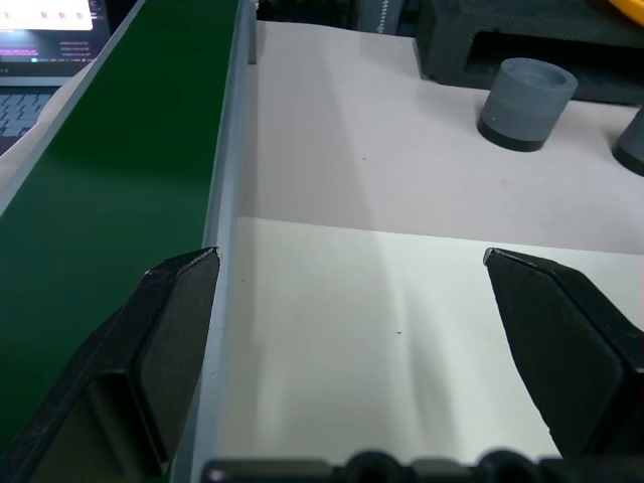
[request] distance camera the point at 633,409
In cm, please. Answer in JSON.
[reply] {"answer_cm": 6}
[request] In terms of distance to the camera, which is greater: the point at 621,351 or the point at 440,337? Answer in JSON.
[reply] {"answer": "point at 440,337"}
[request] From this vantage point, how far off is the point at 170,296 (cm)? Answer in JSON.
[reply] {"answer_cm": 7}
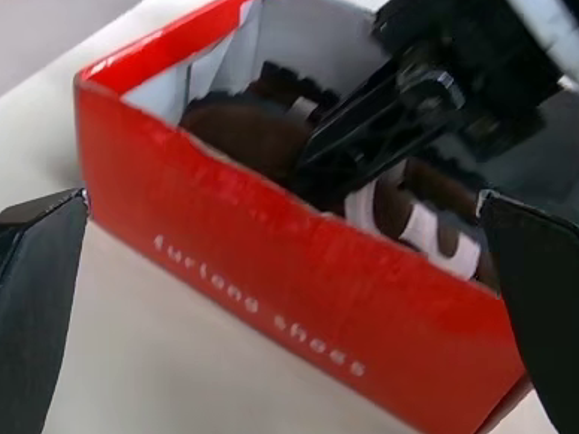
[request] distance camera the point at 390,202
In cm, please. Answer in JSON.
[reply] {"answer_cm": 23}
[request] In terms of distance to the camera, which is greater: the point at 564,390 or the point at 218,8? Answer in JSON.
[reply] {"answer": "point at 218,8"}
[request] From this vantage point, how far off is the point at 238,58 (cm)? Answer in JSON.
[reply] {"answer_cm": 31}
